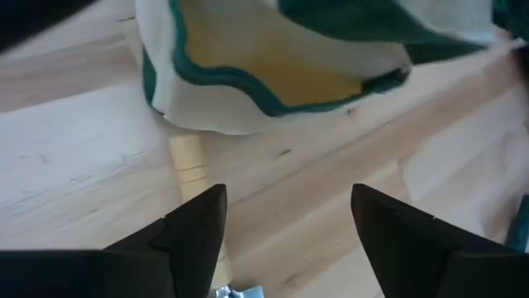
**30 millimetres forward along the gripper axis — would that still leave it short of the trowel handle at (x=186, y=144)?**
yep

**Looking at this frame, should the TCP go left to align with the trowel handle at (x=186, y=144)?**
yep

